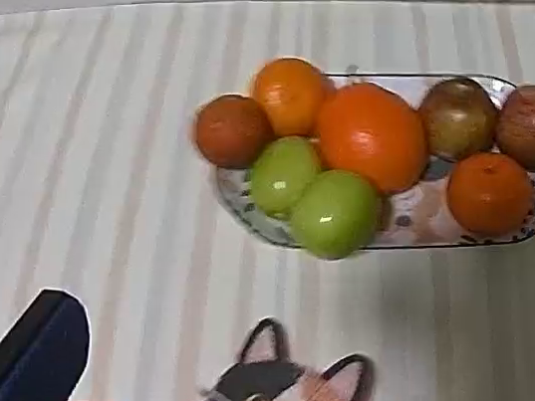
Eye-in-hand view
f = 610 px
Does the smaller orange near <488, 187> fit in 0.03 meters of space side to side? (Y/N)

N

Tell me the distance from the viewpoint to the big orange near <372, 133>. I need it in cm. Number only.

41.1

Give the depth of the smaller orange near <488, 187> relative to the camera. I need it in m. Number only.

0.402

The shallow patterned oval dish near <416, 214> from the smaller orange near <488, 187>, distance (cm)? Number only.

6.5

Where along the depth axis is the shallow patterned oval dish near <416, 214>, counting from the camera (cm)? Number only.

44.4

